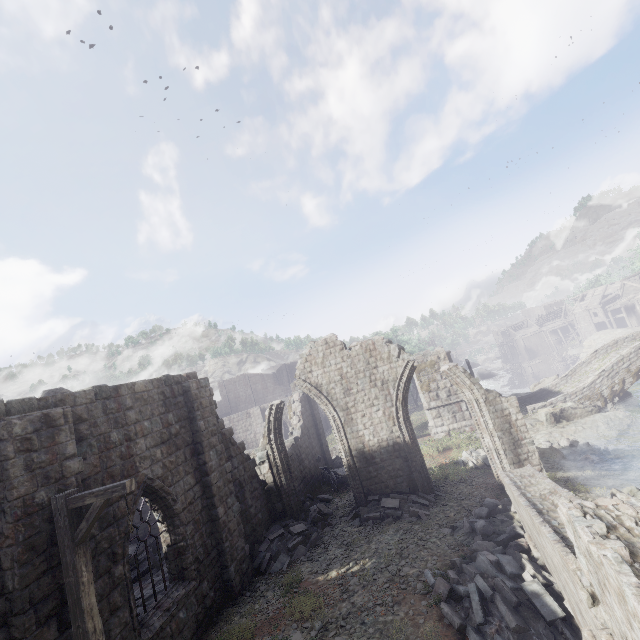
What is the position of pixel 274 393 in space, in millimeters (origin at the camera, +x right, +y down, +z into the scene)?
(-8371, 13523, 58875)

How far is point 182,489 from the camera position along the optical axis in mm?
9836

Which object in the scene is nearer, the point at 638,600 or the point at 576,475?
the point at 638,600

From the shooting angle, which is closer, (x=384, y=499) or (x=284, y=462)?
(x=384, y=499)

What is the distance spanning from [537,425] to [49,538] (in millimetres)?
24790

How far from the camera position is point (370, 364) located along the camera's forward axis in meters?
14.3

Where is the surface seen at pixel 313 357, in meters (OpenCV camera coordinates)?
(-0.30, 1.75, 14.96)

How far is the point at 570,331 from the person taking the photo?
2950 inches

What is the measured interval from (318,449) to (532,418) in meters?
15.4

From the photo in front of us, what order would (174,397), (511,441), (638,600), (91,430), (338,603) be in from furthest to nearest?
(511,441) > (174,397) > (338,603) > (91,430) > (638,600)

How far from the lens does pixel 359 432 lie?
1417 cm

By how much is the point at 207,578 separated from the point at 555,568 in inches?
360

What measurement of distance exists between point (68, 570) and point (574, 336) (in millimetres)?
91516

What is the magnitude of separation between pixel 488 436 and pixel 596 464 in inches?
298

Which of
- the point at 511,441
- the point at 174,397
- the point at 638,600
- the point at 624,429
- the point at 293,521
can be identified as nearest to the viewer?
the point at 638,600

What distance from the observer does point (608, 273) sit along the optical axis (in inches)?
2938

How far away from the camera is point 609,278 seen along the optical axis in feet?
245

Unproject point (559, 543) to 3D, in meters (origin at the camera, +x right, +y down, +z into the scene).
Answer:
(3.50, 3.27, 4.68)

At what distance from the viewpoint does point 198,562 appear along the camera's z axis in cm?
949

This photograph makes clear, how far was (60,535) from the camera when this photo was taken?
18.3 ft

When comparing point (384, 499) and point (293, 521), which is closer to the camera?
point (384, 499)

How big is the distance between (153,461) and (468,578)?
8.71m

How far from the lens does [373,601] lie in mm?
7945
